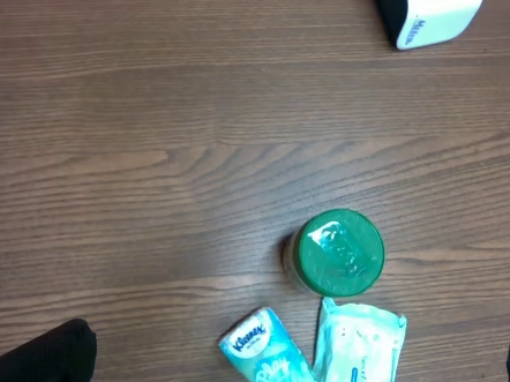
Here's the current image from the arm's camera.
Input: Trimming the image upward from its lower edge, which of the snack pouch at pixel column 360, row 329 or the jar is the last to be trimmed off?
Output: the jar
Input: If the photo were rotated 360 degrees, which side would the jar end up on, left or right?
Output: right
